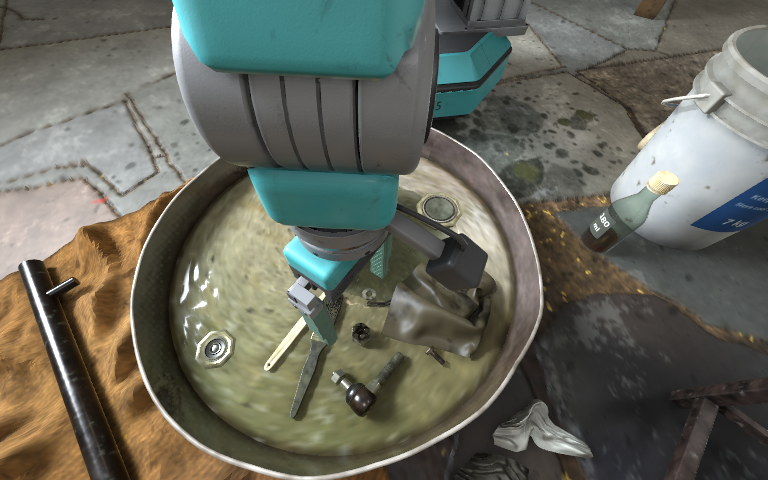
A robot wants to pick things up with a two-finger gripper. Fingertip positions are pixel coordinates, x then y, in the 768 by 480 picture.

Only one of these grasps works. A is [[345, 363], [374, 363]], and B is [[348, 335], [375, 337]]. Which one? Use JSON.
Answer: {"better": "B", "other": "misses"}

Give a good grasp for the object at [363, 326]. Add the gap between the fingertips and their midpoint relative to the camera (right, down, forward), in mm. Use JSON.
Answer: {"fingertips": [[345, 340], [378, 333]], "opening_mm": 48, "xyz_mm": [-31, 139, 433]}

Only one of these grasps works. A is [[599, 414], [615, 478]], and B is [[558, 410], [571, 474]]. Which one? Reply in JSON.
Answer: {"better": "B", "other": "misses"}

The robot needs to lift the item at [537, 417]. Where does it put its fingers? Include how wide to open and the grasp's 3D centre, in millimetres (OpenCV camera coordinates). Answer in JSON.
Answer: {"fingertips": [[534, 391], [543, 451]], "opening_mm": 69, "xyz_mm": [207, 241, 402]}

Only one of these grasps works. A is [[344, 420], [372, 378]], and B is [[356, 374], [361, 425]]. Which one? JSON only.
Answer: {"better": "B", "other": "slips"}

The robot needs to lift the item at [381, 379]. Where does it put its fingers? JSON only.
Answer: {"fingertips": [[366, 372], [390, 390]]}

